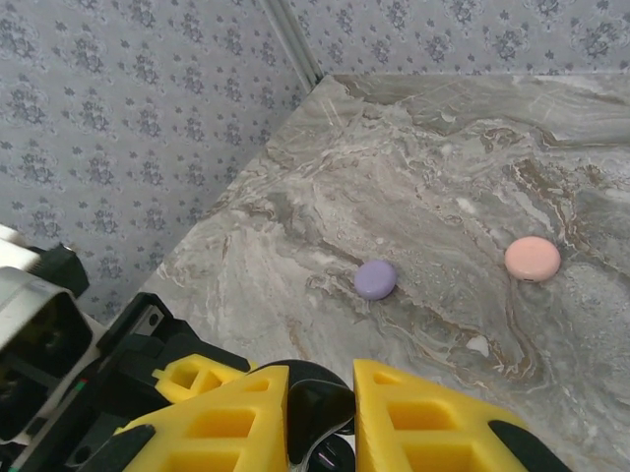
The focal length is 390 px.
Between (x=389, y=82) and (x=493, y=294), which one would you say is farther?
(x=389, y=82)

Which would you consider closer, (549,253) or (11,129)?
(549,253)

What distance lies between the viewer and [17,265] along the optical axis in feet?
0.417

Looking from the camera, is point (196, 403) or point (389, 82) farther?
point (389, 82)

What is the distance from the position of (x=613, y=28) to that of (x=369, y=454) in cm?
62.4

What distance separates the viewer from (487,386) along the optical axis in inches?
13.65

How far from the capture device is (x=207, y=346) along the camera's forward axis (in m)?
0.167

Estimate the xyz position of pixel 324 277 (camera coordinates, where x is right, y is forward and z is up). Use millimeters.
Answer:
(10, 503, -55)

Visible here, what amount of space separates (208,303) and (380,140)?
37.0 cm

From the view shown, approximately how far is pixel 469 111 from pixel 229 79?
0.452 m

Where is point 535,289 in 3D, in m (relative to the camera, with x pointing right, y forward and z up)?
(0.217, 0.379, -0.054)

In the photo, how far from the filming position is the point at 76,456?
14.1 centimetres

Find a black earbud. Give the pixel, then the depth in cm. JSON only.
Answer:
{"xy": [346, 411], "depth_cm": 8.9}

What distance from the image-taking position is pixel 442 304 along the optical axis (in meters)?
0.412

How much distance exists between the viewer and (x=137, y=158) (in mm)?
664

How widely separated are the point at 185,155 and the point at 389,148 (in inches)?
15.10

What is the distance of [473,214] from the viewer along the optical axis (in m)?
0.462

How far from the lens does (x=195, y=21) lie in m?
0.672
